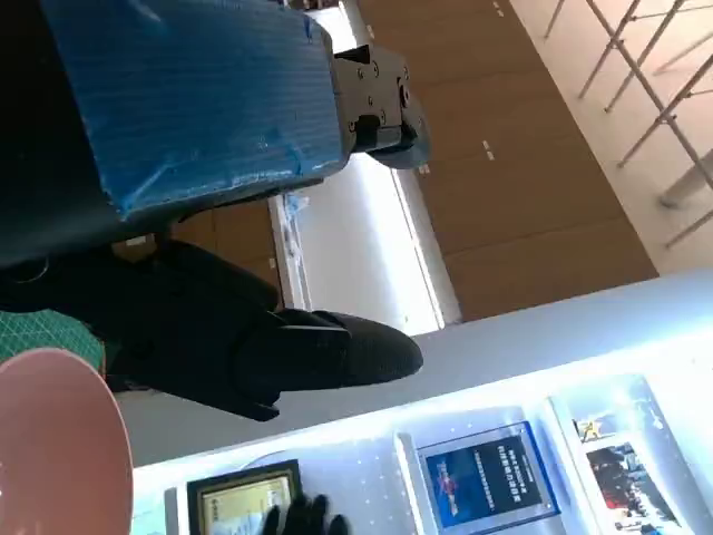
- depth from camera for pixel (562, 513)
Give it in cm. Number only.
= 107.4
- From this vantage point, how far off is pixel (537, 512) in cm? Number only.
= 107.2
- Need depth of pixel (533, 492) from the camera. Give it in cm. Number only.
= 109.0
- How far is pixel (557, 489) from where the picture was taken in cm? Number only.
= 109.6
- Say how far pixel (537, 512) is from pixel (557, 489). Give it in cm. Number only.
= 7.8
